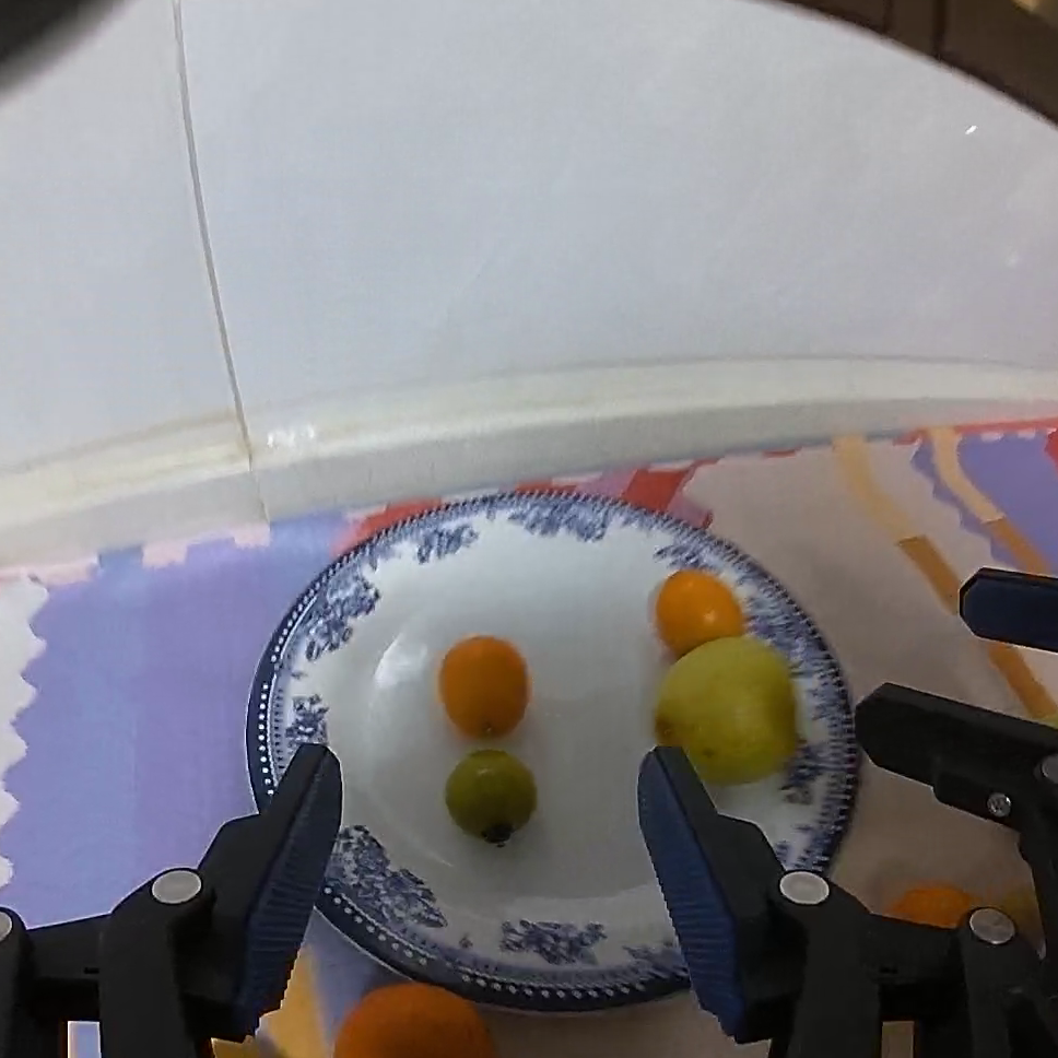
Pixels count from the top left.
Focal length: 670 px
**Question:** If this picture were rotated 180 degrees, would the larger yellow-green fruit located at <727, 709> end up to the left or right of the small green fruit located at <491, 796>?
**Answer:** Left

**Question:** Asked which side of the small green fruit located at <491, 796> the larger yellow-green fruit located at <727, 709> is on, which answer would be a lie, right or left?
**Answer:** Left

